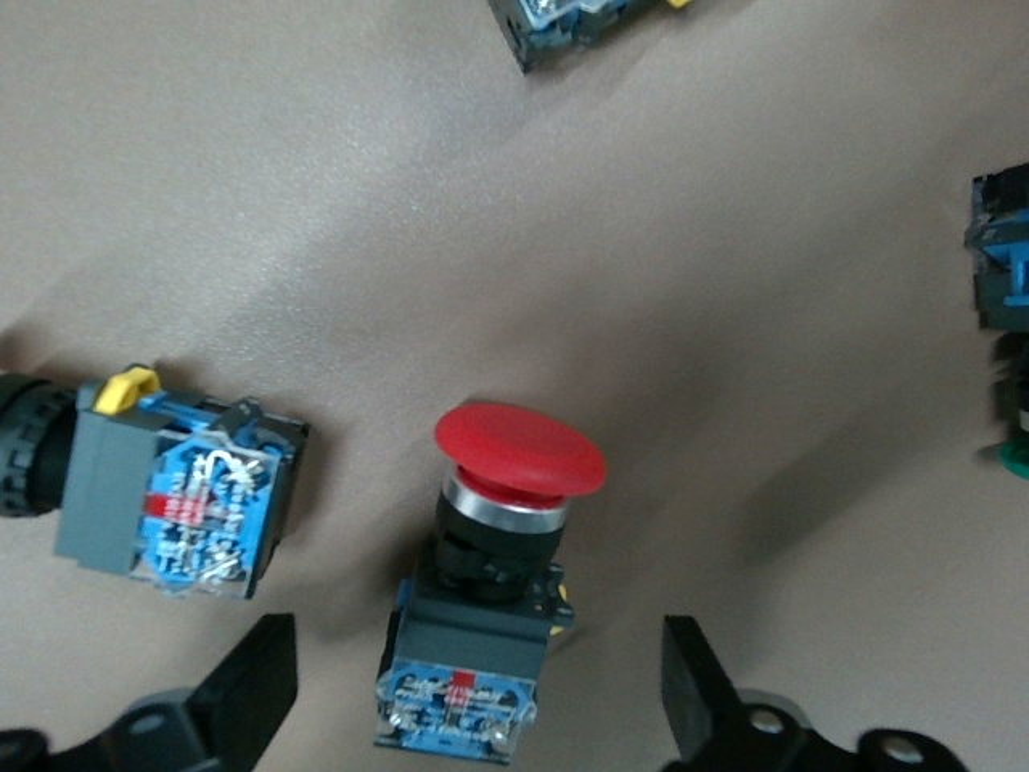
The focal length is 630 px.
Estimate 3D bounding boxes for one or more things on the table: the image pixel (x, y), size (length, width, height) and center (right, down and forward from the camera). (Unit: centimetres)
1. red mushroom push button: [516, 470]; [3.7, 2.2, 3.0]; [0.0, 1.7, 14.4] cm

